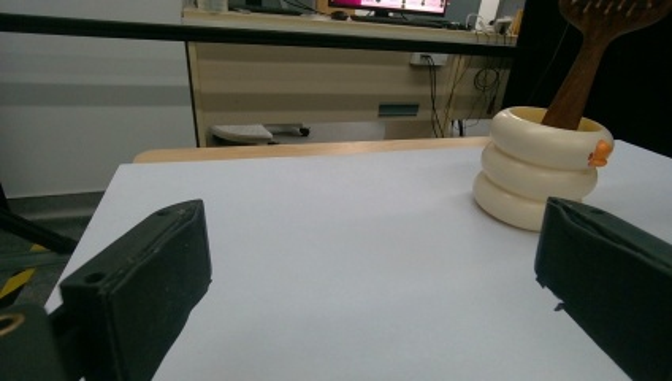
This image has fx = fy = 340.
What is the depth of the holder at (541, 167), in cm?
29.9
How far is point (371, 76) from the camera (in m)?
1.495
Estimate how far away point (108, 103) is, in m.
1.191
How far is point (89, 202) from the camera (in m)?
1.325
